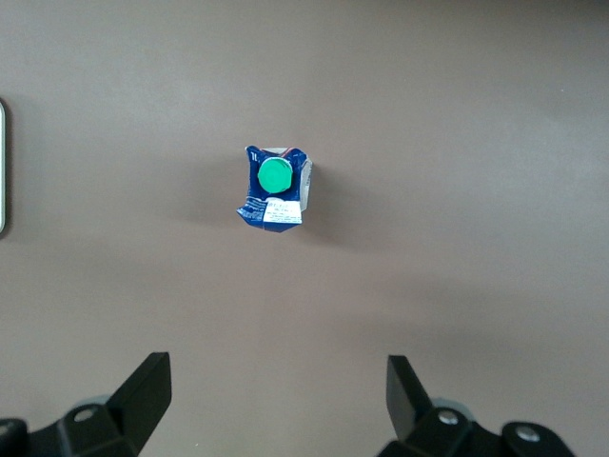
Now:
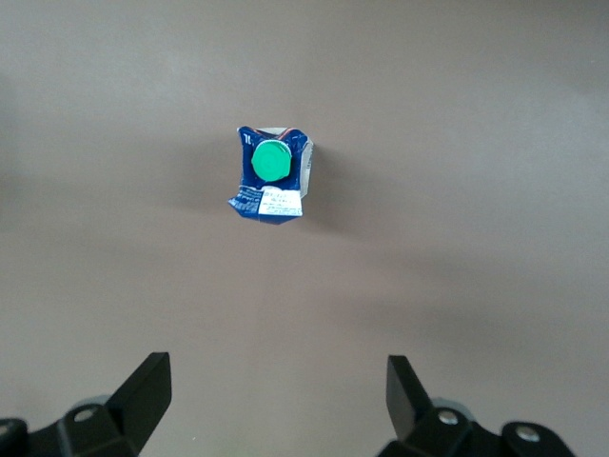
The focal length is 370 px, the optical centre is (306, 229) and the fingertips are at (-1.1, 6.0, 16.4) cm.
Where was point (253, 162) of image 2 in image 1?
[259, 176]
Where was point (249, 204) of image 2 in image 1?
[255, 213]
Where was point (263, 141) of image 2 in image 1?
[267, 158]
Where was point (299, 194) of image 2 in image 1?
[299, 205]
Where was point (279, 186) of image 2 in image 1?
[281, 197]
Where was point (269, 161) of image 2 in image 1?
[273, 175]
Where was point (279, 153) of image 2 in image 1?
[281, 169]
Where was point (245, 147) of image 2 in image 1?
[251, 163]
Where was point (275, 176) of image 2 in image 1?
[278, 188]
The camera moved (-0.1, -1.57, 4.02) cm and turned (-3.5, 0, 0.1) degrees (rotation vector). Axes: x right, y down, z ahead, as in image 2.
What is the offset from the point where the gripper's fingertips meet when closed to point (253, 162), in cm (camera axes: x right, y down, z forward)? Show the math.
Same point in image 1: (259, 176)
Lens distortion: small
With the camera's turn undone = (259, 176) rotated by (3.5, 0, -0.1) degrees = (258, 153)
Parallax in y = 153 - 162 = -9 px, too small to triangulate
Estimated depth ≈ 30.0 cm
Right of the camera = (x - centre x) × depth / focal length = (253 - 306) × 30.0 / 370 = -4.3 cm
Down from the camera = (y - centre y) × depth / focal length = (162 - 229) × 30.0 / 370 = -5.4 cm
Offset = (right, down, depth) - fingertips = (-4.3, -5.4, 30.0) - (-1.1, 6.0, 16.4) = (-3.2, -11.4, 13.6) cm
Between the fingers? no
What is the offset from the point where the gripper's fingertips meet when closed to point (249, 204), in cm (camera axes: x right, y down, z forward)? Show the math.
Same point in image 1: (255, 213)
Lens distortion: small
With the camera's turn undone = (255, 213) rotated by (3.5, 0, -0.1) degrees = (255, 190)
Parallax in y = 190 - 204 = -14 px
Pixels from centre = 190 - 229 = -39 px
Depth = (focal length × move down - pixels from centre × move ahead) / parallax = (370 × (-1.57) - (-39) × 4.02) / (-14) = (-580.9 - (-156.78)) / (-14) = -424.12 / (-14) = 30.3 cm
Right of the camera = (x - centre x) × depth / focal length = (249 - 306) × 30.3 / 370 = -4.7 cm
Down from the camera = (y - centre y) × depth / focal length = (204 - 229) × 30.3 / 370 = -2.0 cm
Offset = (right, down, depth) - fingertips = (-4.7, -2.0, 30.3) - (-1.1, 6.0, 16.4) = (-3.6, -8.0, 13.9) cm
Between the fingers? no
